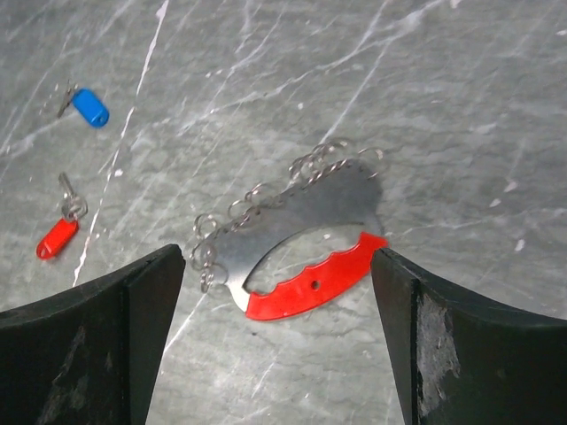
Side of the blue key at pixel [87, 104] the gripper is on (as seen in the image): right
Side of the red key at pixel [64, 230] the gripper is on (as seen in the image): right
